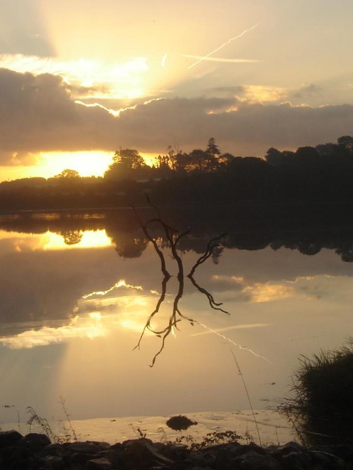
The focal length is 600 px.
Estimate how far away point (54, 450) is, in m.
6.398
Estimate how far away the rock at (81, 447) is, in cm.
630.5
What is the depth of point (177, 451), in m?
6.273
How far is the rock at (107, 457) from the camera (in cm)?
607.4
